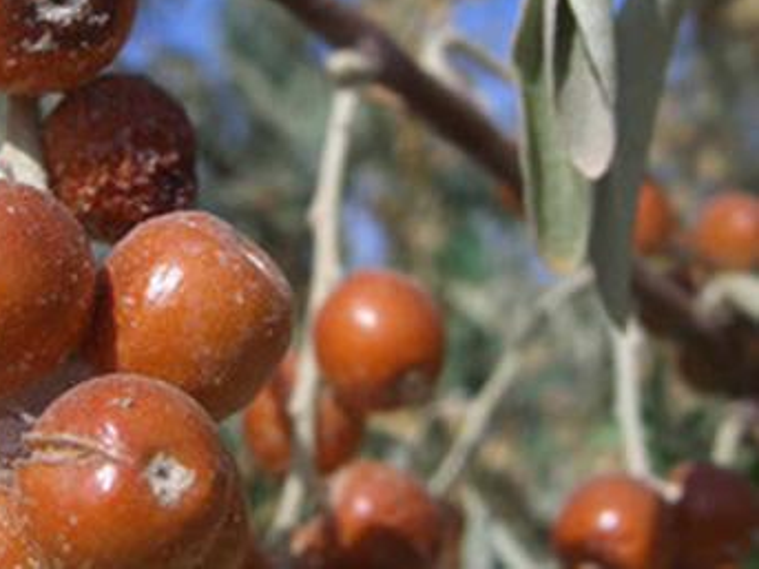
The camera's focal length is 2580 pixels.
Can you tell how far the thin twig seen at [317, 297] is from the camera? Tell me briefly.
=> Depth: 8.2 inches.
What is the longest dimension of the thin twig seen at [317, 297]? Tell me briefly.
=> 1.4 inches.
